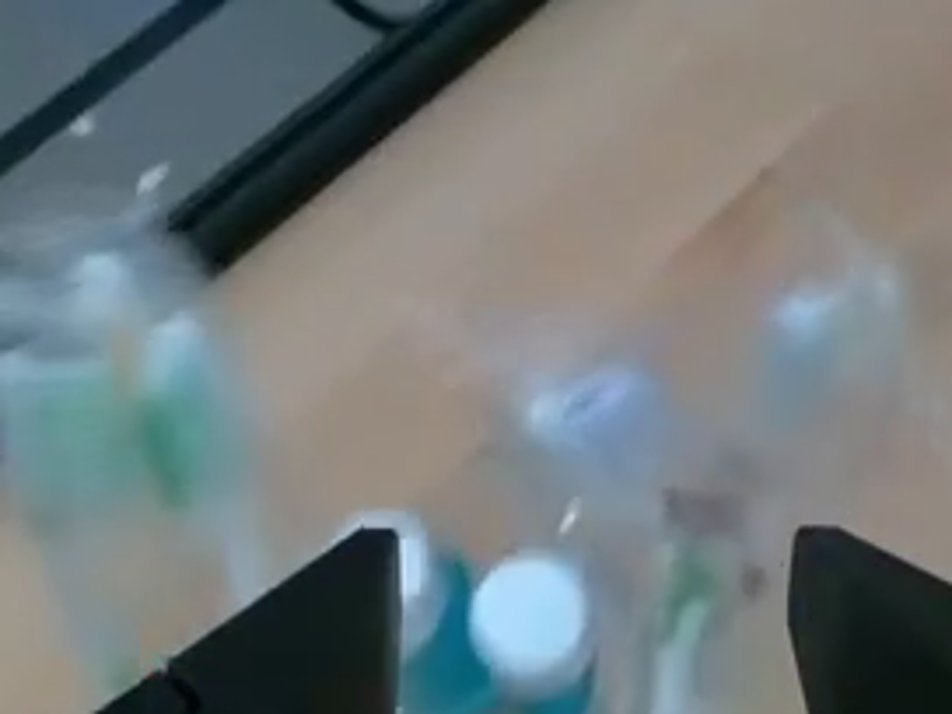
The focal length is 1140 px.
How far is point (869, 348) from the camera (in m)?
0.329
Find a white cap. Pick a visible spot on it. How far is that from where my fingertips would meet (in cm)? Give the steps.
Where the fingertips would meet: at (590, 566), depth ~ 11.0 cm
White cap: at (533, 607), depth ~ 21.3 cm
Ahead = object depth - fingertip depth = 21.3 - 11.0 = 10.3 cm
Right of the fingertips ~ -0.1 cm
Down from the fingertips ~ 2.6 cm
Straight-line distance = sqrt(ahead**2 + right**2 + down**2) = sqrt(10.3**2 + (-0.1)**2 + 2.6**2) = 10.6 cm
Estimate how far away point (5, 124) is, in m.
1.678
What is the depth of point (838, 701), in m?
0.094
